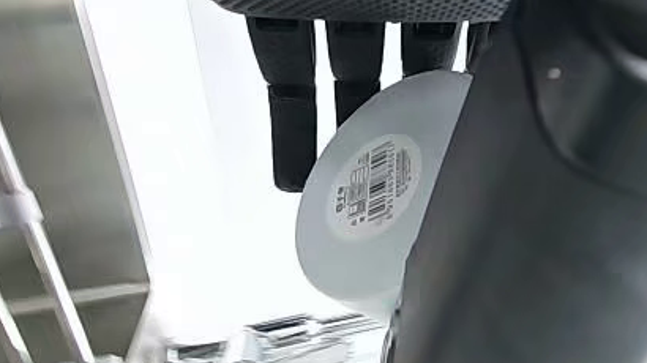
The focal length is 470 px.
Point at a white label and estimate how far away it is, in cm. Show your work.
Pixel: (374, 187)
Opposite edges: (332, 230), (417, 145)
Apparent size = √((417 - 332)² + (230 - 145)²) = 120 px
Actual size ≈ 3.0 cm
Distance from the camera = focal length · actual size / apparent size = 470 · 3.0 / 120 = 11.8 cm
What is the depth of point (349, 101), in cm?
15.8
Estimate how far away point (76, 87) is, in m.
0.328
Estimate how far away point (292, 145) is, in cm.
15.4
